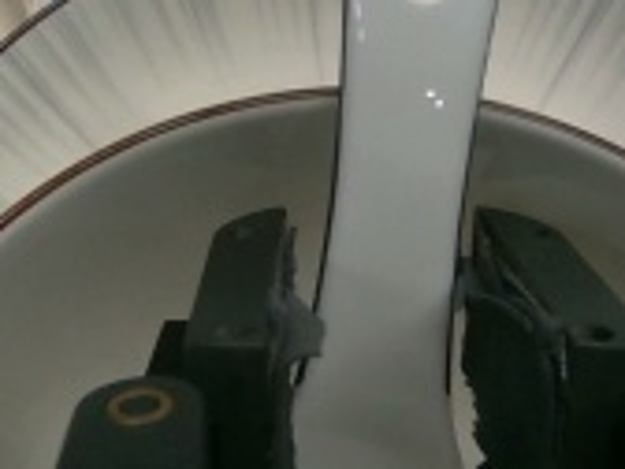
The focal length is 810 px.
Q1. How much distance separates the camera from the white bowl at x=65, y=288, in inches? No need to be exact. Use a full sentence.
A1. The distance between the lens and the white bowl at x=65, y=288 is 3 inches.

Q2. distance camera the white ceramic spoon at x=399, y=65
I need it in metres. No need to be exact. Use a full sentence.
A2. The z-distance from the camera to the white ceramic spoon at x=399, y=65 is 0.08 metres.

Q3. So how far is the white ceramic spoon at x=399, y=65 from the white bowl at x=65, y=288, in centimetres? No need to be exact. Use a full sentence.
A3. The distance separating the white ceramic spoon at x=399, y=65 and the white bowl at x=65, y=288 is roughly 4 centimetres.

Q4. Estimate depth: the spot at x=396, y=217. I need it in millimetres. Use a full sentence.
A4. The spot at x=396, y=217 appears at a camera distance of 79 millimetres.

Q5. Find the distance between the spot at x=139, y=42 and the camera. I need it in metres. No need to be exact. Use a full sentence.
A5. Relative to the camera, the spot at x=139, y=42 sits at a depth of 0.15 metres.

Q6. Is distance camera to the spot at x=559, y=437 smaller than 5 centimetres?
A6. No

